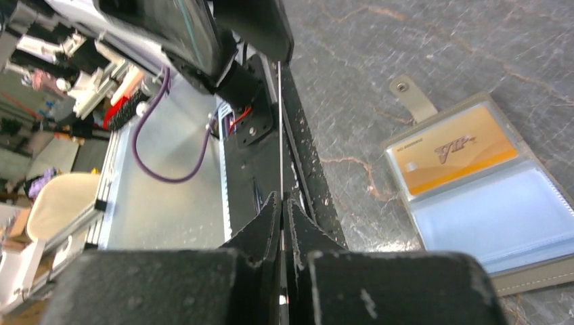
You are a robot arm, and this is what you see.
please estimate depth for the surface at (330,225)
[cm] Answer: Approximately 31.3 cm
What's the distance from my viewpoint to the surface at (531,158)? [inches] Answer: Approximately 8.6 in
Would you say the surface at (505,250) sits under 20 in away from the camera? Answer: Yes
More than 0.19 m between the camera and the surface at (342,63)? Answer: Yes
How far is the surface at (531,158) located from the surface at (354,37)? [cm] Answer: Approximately 27.1 cm
